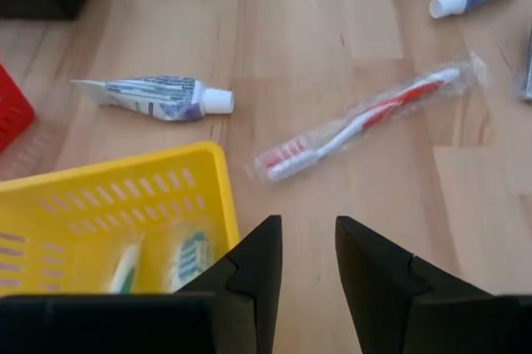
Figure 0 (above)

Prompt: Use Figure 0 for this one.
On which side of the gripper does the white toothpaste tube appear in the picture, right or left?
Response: Left

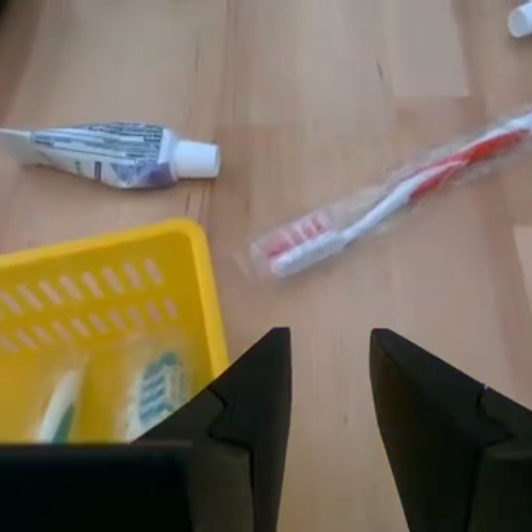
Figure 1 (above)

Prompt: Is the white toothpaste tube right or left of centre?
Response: Left

